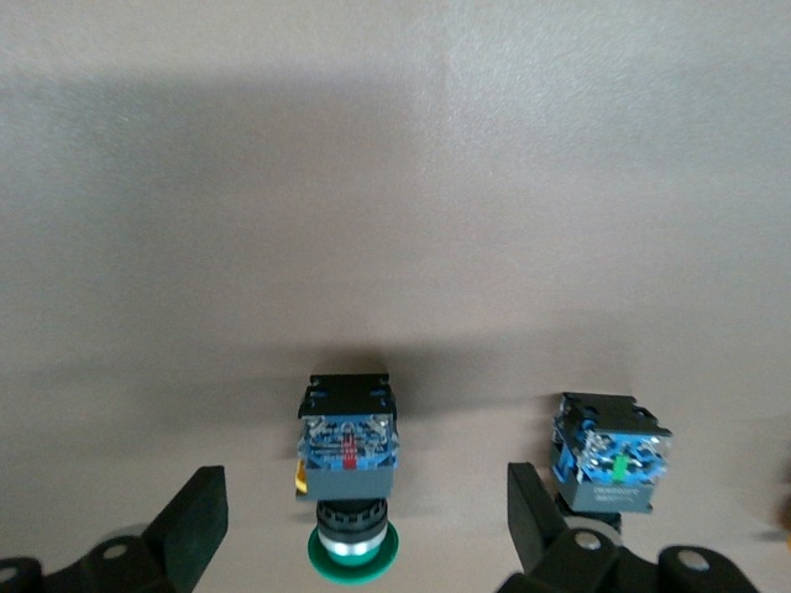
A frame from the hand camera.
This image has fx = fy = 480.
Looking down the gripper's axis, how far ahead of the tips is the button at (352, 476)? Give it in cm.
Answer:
Around 1.2 centimetres to go.
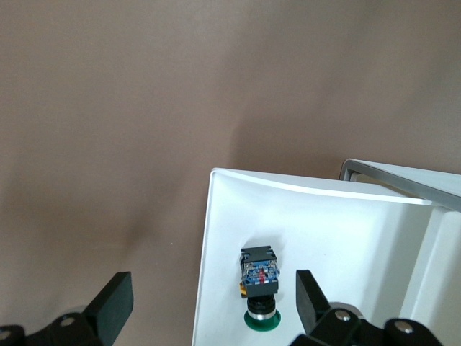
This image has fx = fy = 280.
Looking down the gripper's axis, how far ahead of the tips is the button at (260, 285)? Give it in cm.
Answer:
Around 10.2 centimetres to go.
